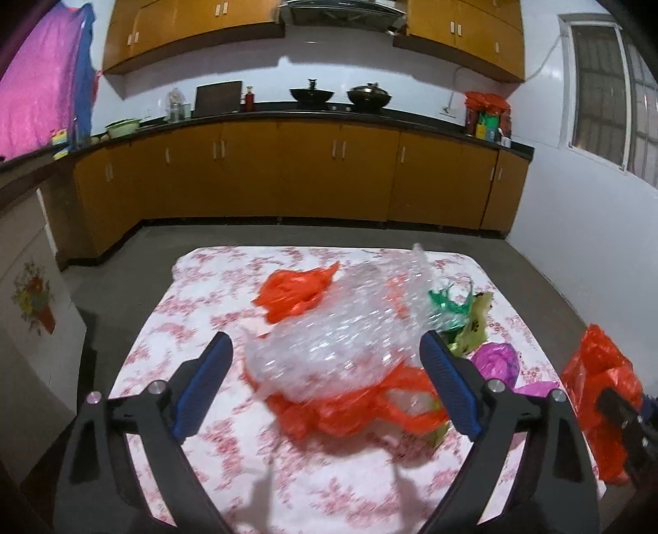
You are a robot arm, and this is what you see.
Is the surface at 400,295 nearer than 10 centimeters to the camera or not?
nope

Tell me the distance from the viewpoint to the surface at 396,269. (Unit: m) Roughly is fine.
about 0.25 meters

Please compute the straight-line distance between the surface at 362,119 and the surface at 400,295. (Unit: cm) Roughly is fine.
about 144 centimeters

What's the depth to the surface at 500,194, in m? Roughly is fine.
about 1.57 meters

